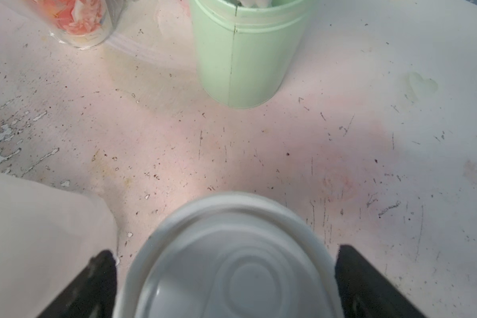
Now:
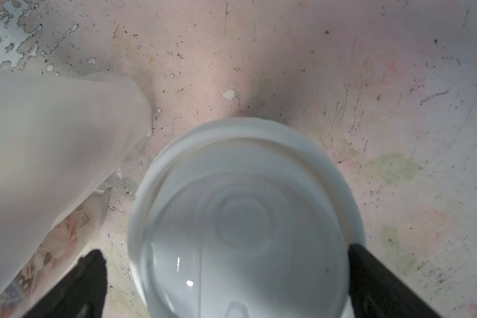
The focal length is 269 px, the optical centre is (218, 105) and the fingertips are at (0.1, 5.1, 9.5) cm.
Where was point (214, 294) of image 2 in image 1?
out of view
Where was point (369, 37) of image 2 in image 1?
[323, 158]
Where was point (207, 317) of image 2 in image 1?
out of view
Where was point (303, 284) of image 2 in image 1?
out of view
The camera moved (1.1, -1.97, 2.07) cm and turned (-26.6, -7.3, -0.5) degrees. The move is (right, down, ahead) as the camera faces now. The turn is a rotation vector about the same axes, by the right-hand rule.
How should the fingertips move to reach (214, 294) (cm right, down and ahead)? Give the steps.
In image 1: out of view, so can't triangulate
Depth by eye ≈ 8.5 cm
Right of the camera ≈ -0.1 cm
Down from the camera ≈ 5.6 cm
From the fingertips = (right, down, depth) - fingertips = (-0.1, 5.6, 8.5) - (0.1, 5.1, 9.5) = (-0.2, 0.5, -1.0) cm
Is that point where the fingertips would close? yes
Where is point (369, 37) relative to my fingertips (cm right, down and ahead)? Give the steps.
In image 1: (323, 158)
Lens distortion: small
Corrected for the turn = (323, 158) rotated by (26.6, 7.3, 0.5) degrees = (368, 31)
Parallax in y = 31 - 37 = -6 px, too small to triangulate
Depth by eye ≈ 25.0 cm
Right of the camera ≈ 13.9 cm
Down from the camera ≈ -5.9 cm
From the fingertips = (right, down, depth) - fingertips = (13.9, -5.9, 25.0) - (0.1, 5.1, 9.5) = (13.8, -11.0, 15.5) cm
Is that point where the fingertips would close? no
